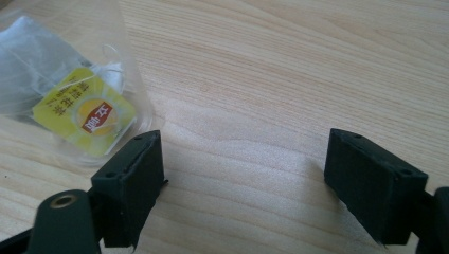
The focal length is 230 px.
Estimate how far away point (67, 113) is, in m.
0.091
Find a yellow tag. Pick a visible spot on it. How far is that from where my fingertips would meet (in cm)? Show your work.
Where the fingertips would meet: pixel (242, 140), depth ≈ 11.2 cm
Yellow tag: pixel (83, 110), depth ≈ 9.4 cm
Forward = object depth - fingertip depth = 9.4 - 11.2 = -1.8 cm
Right of the fingertips ≈ -6.7 cm
Down from the fingertips ≈ -1.3 cm
Total distance = √(forward² + right² + down²) = √((-1.8)² + (-6.7)² + (-1.3)²) = 7.1 cm
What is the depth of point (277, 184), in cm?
10.2
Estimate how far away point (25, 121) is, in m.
0.087
